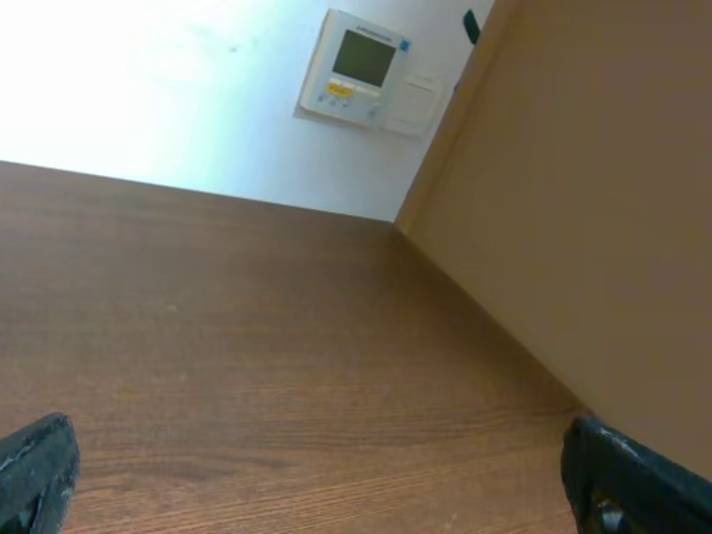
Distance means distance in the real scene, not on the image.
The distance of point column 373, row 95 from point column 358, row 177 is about 126 millimeters.
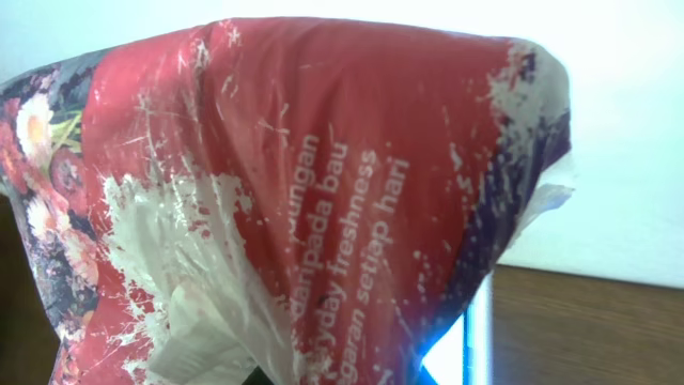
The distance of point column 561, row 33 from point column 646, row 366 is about 234 millimeters.
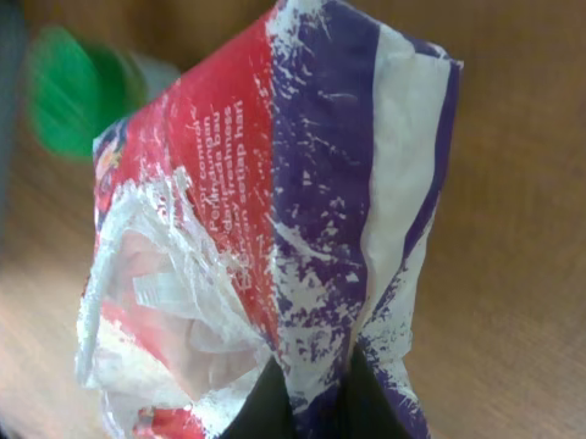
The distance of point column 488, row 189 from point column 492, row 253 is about 29 millimeters.
